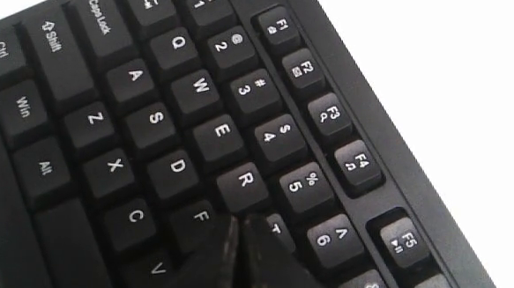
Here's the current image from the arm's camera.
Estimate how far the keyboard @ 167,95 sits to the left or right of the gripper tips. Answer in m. Left by 0.024 m.
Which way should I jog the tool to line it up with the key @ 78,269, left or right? Left.
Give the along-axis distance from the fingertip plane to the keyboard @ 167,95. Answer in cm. Around 5.0 cm.
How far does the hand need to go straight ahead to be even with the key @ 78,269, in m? Around 0.016 m.
